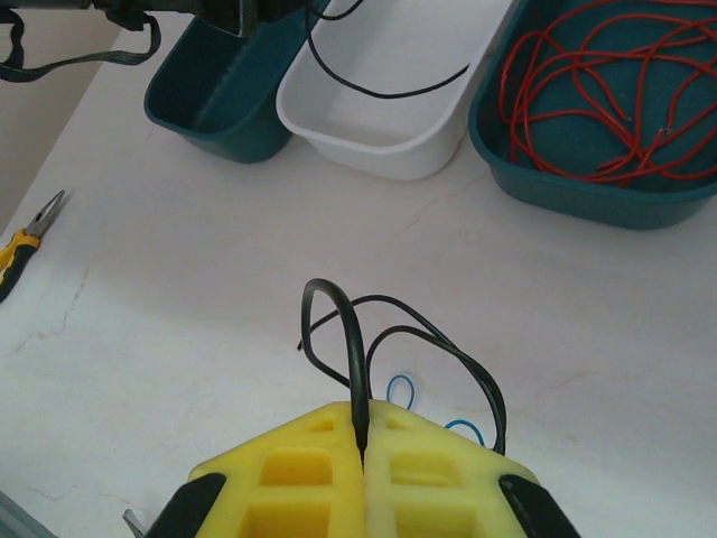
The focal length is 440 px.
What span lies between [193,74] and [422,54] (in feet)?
0.831

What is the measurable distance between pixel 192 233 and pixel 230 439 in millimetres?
210

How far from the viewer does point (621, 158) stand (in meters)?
0.309

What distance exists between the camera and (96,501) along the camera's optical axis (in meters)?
0.376

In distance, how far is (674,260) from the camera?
282 millimetres

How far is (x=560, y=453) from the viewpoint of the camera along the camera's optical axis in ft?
0.878

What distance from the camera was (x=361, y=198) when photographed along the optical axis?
0.388 m

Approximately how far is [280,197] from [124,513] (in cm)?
29.0

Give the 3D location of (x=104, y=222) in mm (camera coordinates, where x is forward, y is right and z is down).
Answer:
(507, -292, -54)

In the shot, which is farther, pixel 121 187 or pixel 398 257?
pixel 121 187

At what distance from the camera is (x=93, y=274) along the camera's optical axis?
483mm

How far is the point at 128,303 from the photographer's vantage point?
0.447 meters

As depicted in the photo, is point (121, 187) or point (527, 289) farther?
point (121, 187)

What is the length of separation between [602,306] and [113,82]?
662 mm

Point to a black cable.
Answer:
[347,324]

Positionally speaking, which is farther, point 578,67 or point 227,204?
point 227,204

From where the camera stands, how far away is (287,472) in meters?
0.073

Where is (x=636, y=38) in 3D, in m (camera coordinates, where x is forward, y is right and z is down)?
(0.342, 0.220, -0.181)
